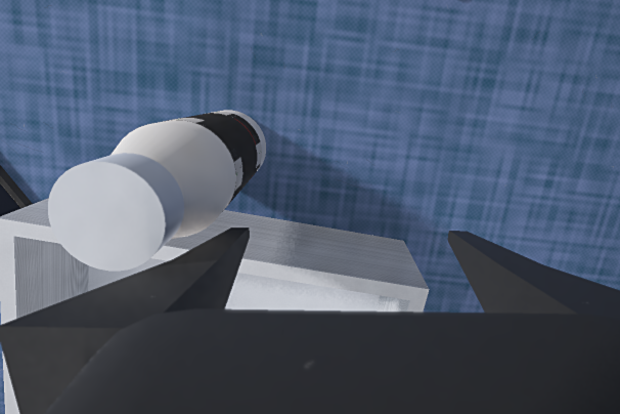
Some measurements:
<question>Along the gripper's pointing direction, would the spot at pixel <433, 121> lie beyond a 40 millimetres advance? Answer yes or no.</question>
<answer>yes</answer>
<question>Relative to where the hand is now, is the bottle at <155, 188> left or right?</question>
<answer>left</answer>
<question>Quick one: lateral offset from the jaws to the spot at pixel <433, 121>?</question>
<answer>right 5.3 centimetres</answer>
